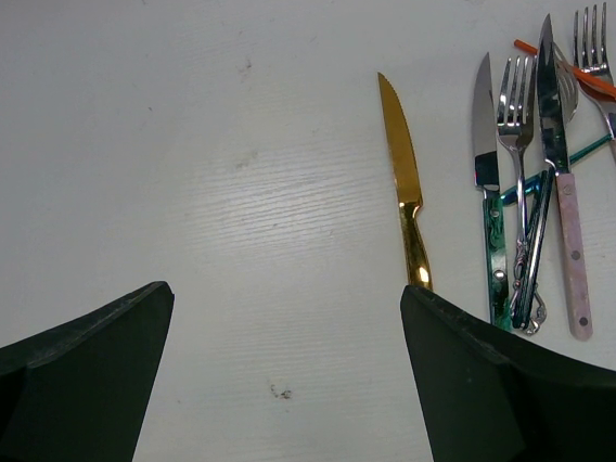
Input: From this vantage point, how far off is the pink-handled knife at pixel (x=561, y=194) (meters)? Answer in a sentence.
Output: The estimated depth of the pink-handled knife at pixel (x=561, y=194) from the camera is 0.299 metres.
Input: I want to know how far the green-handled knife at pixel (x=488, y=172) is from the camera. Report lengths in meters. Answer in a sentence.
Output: Relative to the camera, the green-handled knife at pixel (x=488, y=172) sits at a depth of 0.321 metres.
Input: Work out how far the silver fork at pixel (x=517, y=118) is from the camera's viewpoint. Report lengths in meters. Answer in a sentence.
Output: Seen from the camera, the silver fork at pixel (x=517, y=118) lies at a depth of 0.327 metres.
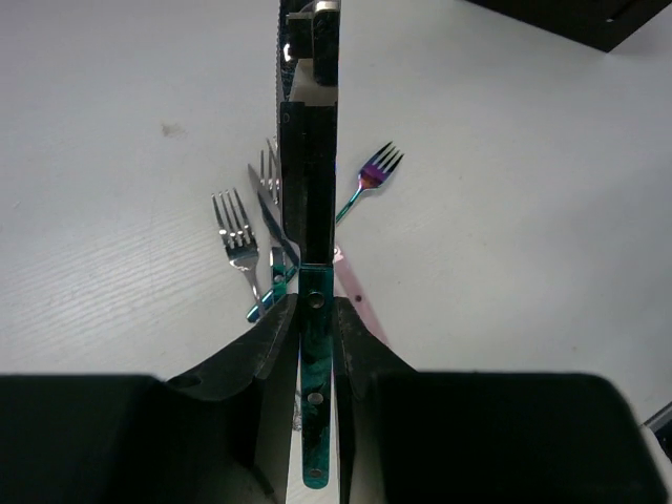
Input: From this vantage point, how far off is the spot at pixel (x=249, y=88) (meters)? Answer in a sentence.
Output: The estimated depth of the spot at pixel (x=249, y=88) from the camera is 0.376 metres.
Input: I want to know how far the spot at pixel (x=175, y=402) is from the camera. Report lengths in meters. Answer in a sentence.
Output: Relative to the camera, the spot at pixel (x=175, y=402) sits at a depth of 0.042 metres.
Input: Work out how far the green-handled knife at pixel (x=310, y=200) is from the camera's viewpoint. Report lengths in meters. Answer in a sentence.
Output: Seen from the camera, the green-handled knife at pixel (x=310, y=200) lies at a depth of 0.124 metres.
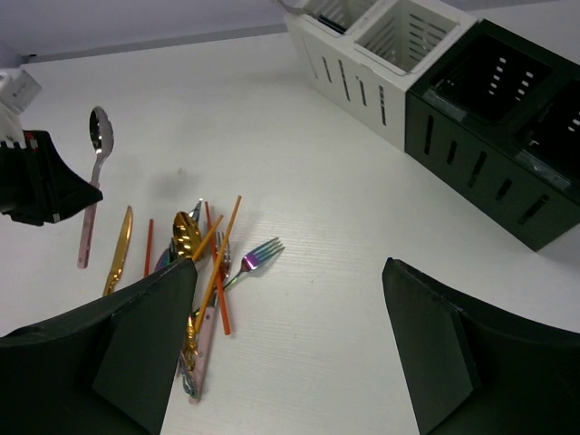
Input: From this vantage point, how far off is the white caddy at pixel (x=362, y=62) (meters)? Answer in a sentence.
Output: The estimated depth of the white caddy at pixel (x=362, y=62) from the camera is 0.374 metres.
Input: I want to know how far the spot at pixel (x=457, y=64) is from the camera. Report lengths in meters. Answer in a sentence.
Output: Relative to the camera, the spot at pixel (x=457, y=64) sits at a depth of 0.358 metres.
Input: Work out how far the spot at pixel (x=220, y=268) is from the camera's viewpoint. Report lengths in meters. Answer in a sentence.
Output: Seen from the camera, the spot at pixel (x=220, y=268) lies at a depth of 0.474 metres.
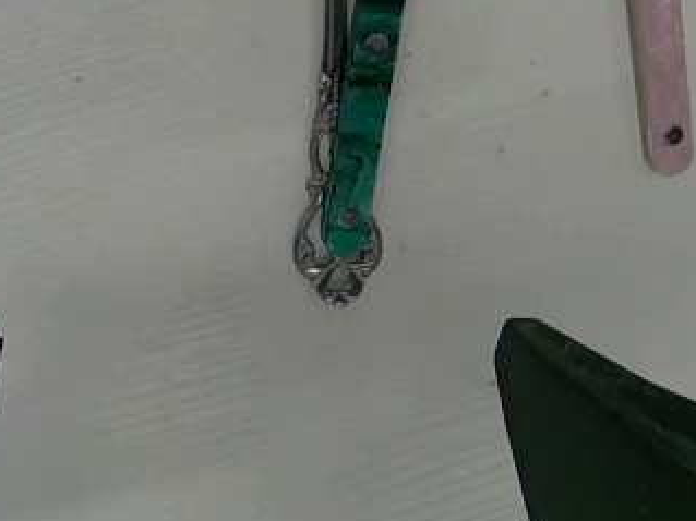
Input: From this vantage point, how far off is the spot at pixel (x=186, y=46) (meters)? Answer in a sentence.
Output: The estimated depth of the spot at pixel (x=186, y=46) from the camera is 0.219 metres.
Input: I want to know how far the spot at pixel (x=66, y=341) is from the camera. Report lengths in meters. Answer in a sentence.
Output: Relative to the camera, the spot at pixel (x=66, y=341) sits at a depth of 0.236 metres.
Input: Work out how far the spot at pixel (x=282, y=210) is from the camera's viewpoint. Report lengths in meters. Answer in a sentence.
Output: Seen from the camera, the spot at pixel (x=282, y=210) lies at a depth of 0.238 metres.
